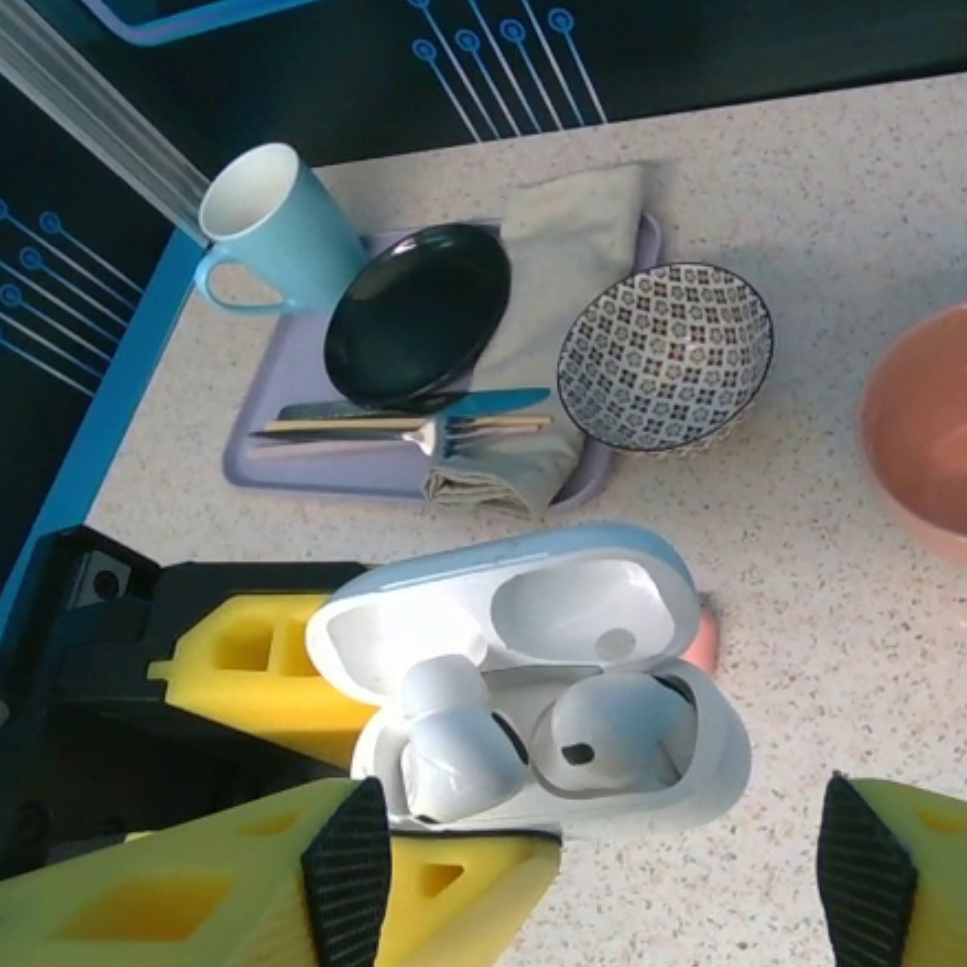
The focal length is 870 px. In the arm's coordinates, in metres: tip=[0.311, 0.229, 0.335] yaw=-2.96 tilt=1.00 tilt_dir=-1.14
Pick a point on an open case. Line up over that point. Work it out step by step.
Open case: pixel (697, 767)
Going straight down, the gripper lands at: (888, 926)
Error right in the picture ≈ 0.003 m
Error up in the picture ≈ 0.011 m
Picture right, in the arm's axes = (cos(yaw), sin(yaw)) = (cos(-2.96), sin(-2.96)) = (-0.984, -0.181)
Picture up, in the arm's axes = (-sin(yaw), cos(yaw)) = (0.181, -0.984)
Move = error right × picture right + error up × picture up = 0.003 × (-0.984, -0.181) + 0.011 × (0.181, -0.984) = (-0.001, -0.011) m
Goal = tip + move = (0.311, 0.229) + (-0.001, -0.011) = (0.310, 0.218) m
Length of the move = √((-0.001)² + (-0.011)²) = 0.011 m
Already lined up (within 0.02 m)? 0.011 < 0.02, so yes
